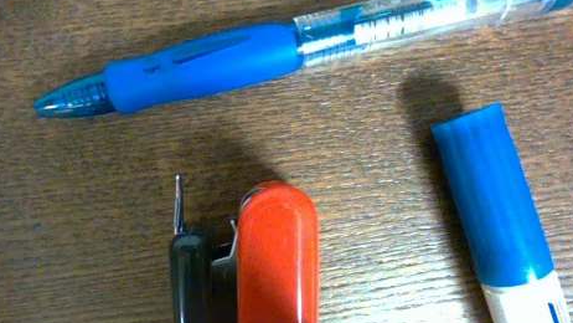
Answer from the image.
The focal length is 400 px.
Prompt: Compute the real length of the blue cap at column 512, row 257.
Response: About 3.8 cm.

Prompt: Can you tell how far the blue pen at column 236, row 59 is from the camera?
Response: About 8.3 cm.

